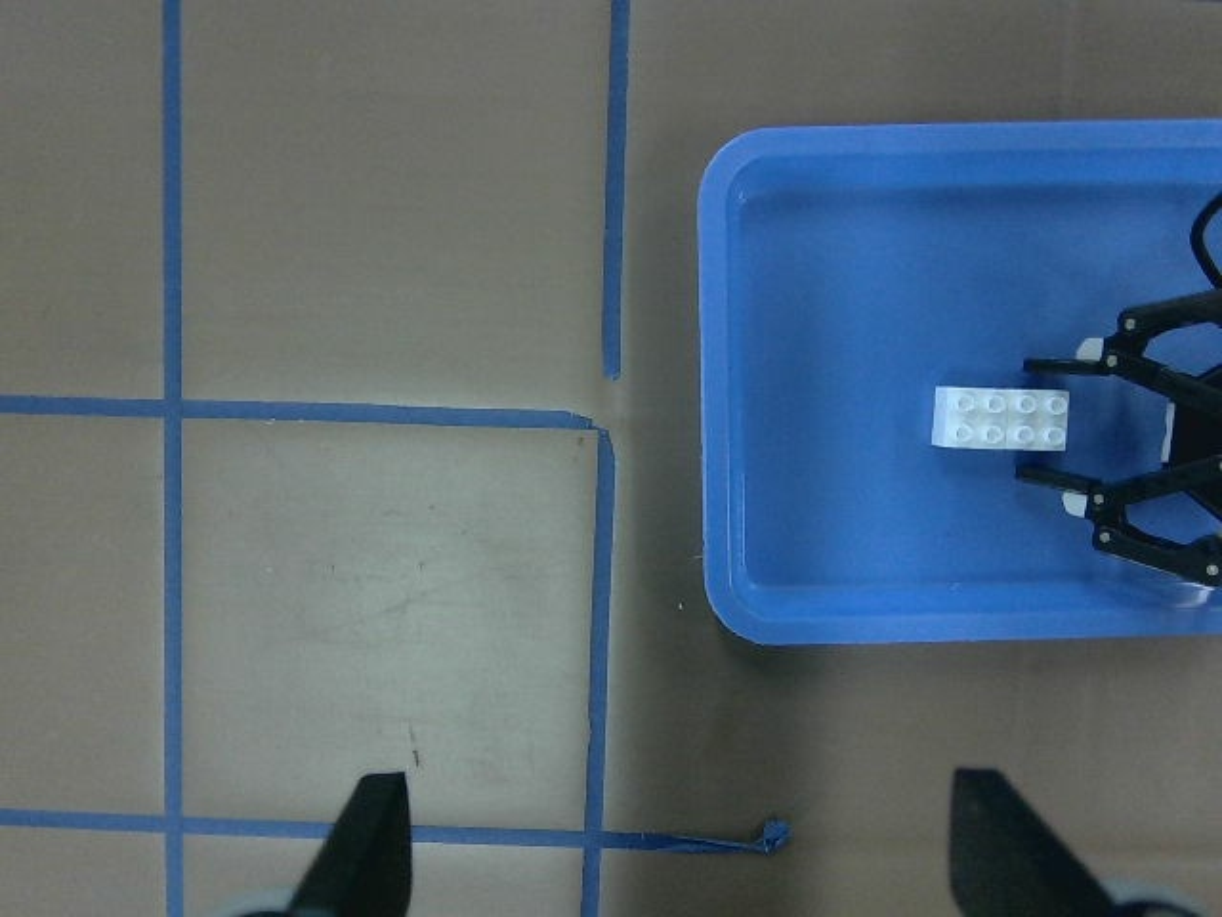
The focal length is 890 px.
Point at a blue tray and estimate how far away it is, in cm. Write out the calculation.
Location: (884, 266)
Endpoints: (959, 124), (968, 638)
Apparent size = √((968 - 959)² + (638 - 124)²) = 514 px
Real size ≈ 26.4 cm
Distance from the camera = focal length × real size / apparent size = 890 × 26.4 / 514 = 45.7 cm
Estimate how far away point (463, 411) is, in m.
0.490
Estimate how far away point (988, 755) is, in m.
0.504
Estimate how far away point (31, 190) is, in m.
0.481
